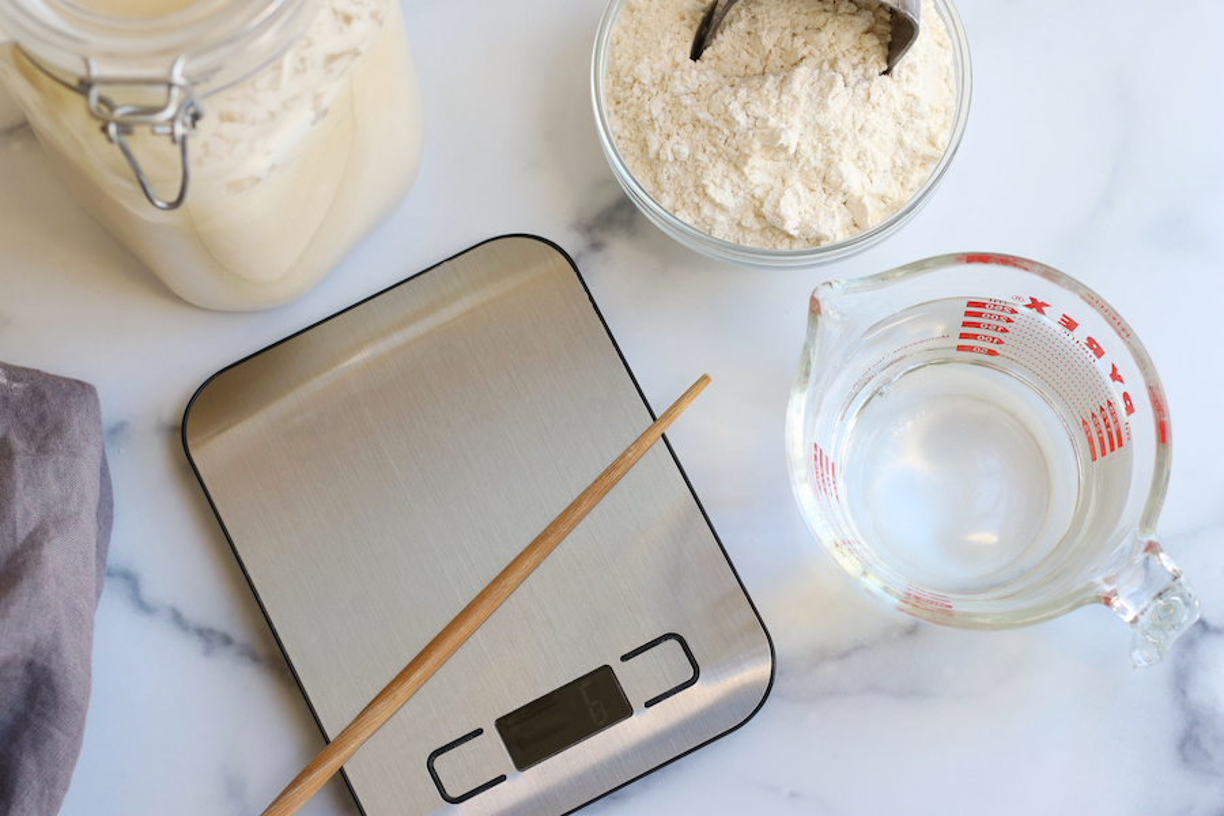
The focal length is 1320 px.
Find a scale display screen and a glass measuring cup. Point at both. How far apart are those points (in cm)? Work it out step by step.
Scale display screen: at (563, 717), depth ≈ 43.1 cm
Glass measuring cup: at (986, 449), depth ≈ 44.8 cm
Difference in the image plane ≈ 16.7 cm
Depth difference = 44.8 - 43.1 = 1.7 cm
Total distance = √(difference in the image plane² + depth difference²) = √(16.7² + 1.7²) = 16.8 cm
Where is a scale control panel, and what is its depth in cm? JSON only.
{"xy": [562, 717], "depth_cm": 43.1}
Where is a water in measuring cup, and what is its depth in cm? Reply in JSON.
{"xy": [971, 472], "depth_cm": 44.7}
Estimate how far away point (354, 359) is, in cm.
44.4
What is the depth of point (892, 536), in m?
0.44
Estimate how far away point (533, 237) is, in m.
0.45
